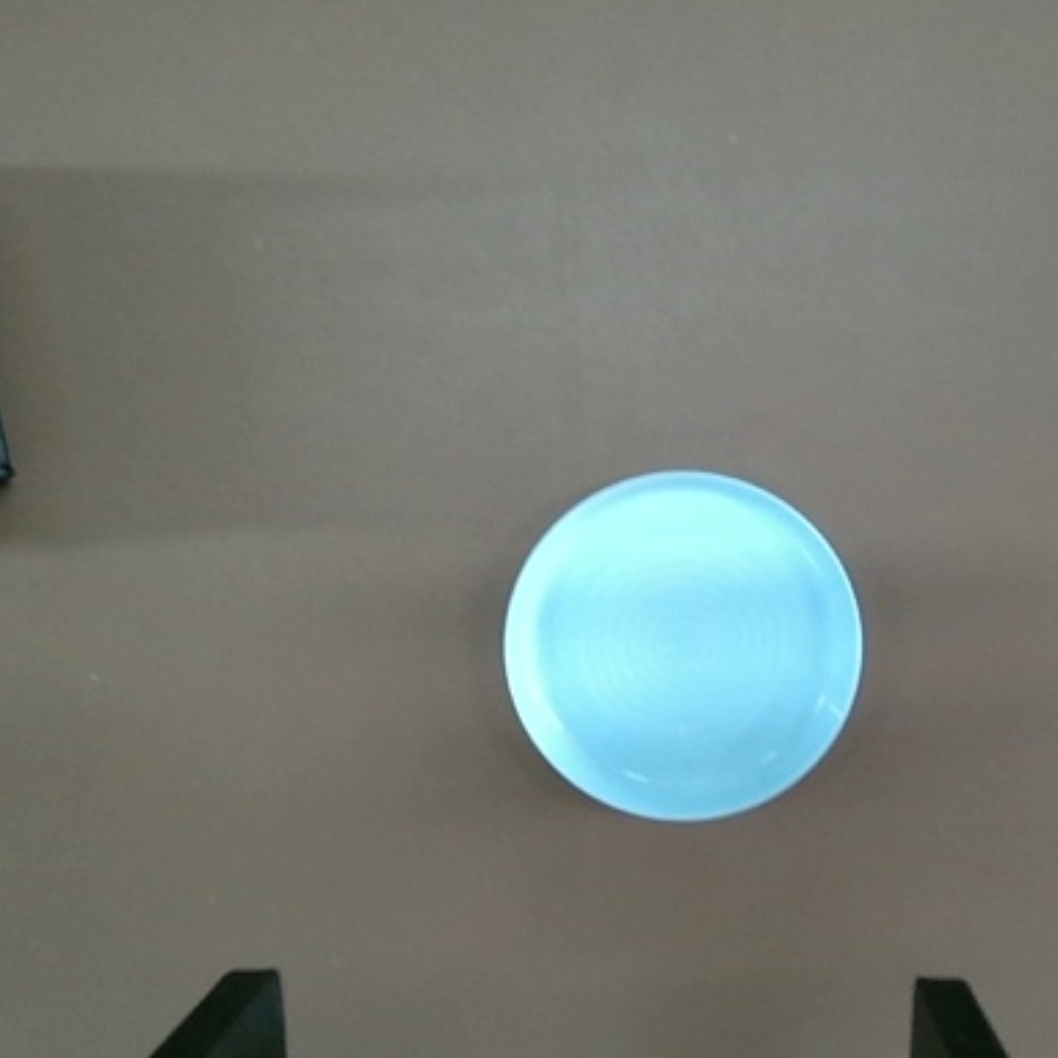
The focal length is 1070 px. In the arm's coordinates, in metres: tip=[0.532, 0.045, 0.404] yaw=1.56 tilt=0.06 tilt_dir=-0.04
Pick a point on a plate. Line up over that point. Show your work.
Plate: at (683, 636)
Spot straight below the gripper: (654, 592)
Error right in the picture ≈ 0.015 m
Error up in the picture ≈ -0.024 m
Picture right, in the arm's axes = (cos(yaw), sin(yaw)) = (cos(1.56), sin(1.56)) = (0.011, 1.000)
Picture up, in the arm's axes = (-sin(yaw), cos(yaw)) = (-1.000, 0.011)
Move = error right × picture right + error up × picture up = 0.015 × (0.011, 1.000) + (-0.024) × (-1.000, 0.011) = (0.024, 0.015) m
Goal = tip + move = (0.532, 0.045) + (0.024, 0.015) = (0.556, 0.060) m
Length of the move = √(0.024² + 0.015²) = 0.028 m
Lined up before moving (within 0.02 m)? 0.028 ≥ 0.02, so no
